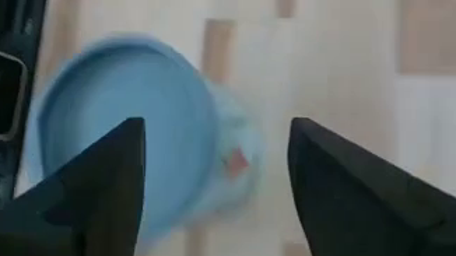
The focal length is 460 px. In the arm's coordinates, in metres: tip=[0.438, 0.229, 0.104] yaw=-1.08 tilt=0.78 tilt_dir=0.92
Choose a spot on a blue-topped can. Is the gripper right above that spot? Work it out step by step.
Blue-topped can: pixel (174, 115)
Going straight down, the gripper lands at: (291, 174)
Offset right in the image ~ -0.020 m
Offset up in the image ~ 0.012 m
Image right, in the arm's axes = (cos(yaw), sin(yaw)) = (cos(-1.08), sin(-1.08)) = (0.471, -0.882)
Image up, in the arm's axes = (-sin(yaw), cos(yaw)) = (0.882, 0.471)
Move = offset right * image right + offset up * image up = -0.020 * (0.471, -0.882) + 0.012 * (0.882, 0.471) = (0.001, 0.023) m
Goal = tip + move = (0.438, 0.229) + (0.001, 0.023) = (0.439, 0.252) m
Length of the move = sqrt(0.001**2 + 0.023**2) = 0.023 m
Lined up (within 0.02 m)? 0.023 >= 0.02, so no
